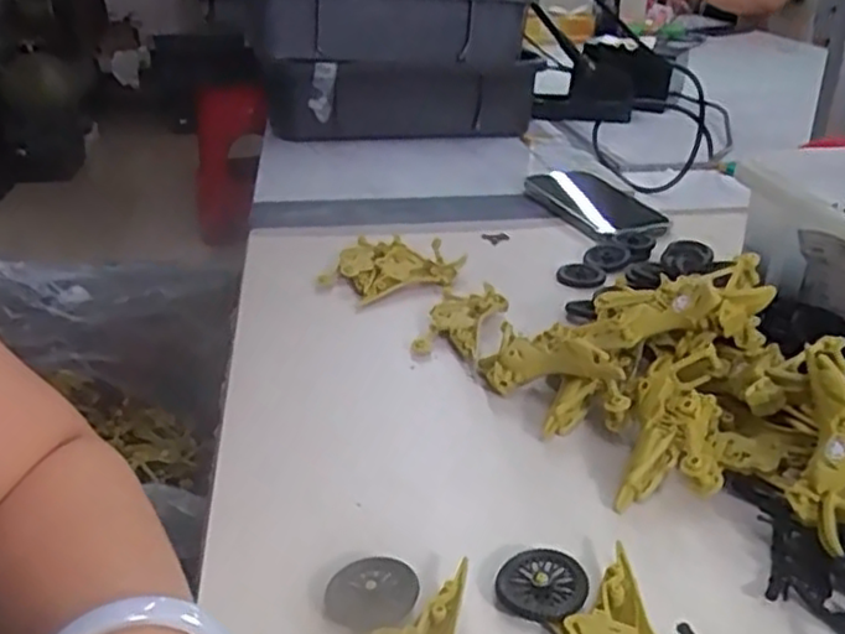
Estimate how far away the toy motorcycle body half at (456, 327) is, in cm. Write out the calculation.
Endpoints: (411, 351), (506, 299)
Physical span ≈ 7.6 cm
Apparent span = sqrt((506 - 411)^2 + (351 - 299)^2) = 108 px
Focal length ≈ 790 px
Distance from the camera = focal length * physical span / apparent span = 790 * 7.6 / 108 = 55.6 cm
